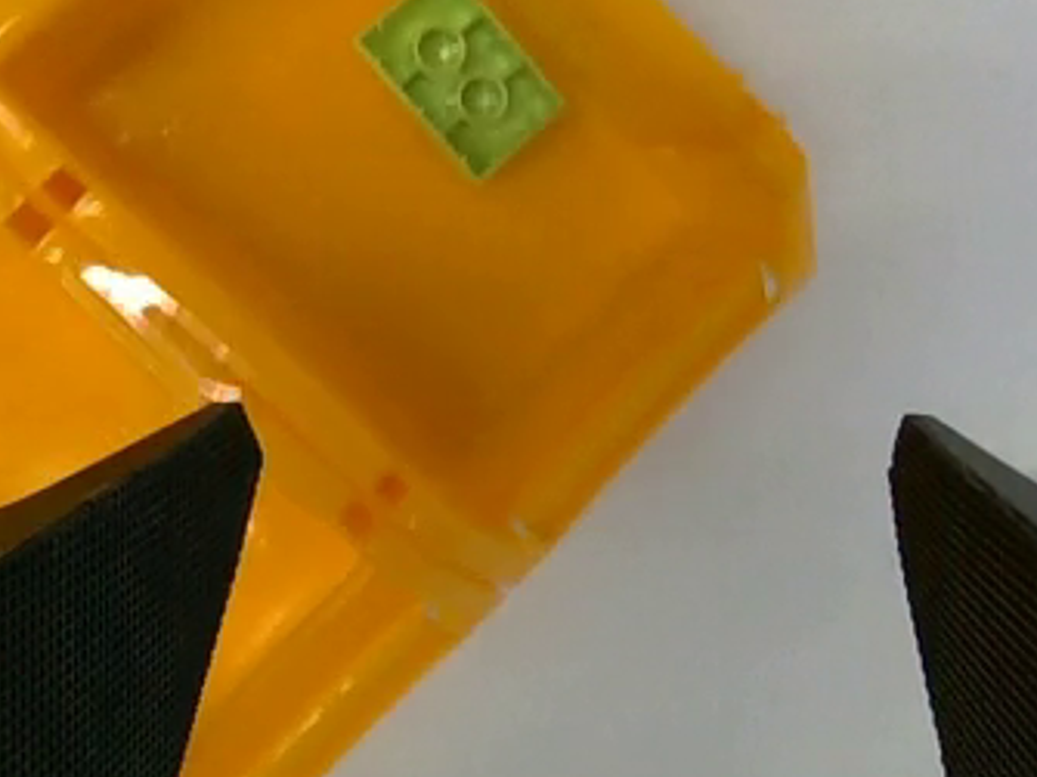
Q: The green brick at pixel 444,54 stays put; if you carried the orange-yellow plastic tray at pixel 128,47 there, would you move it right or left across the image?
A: right
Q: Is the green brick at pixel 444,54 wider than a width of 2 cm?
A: yes
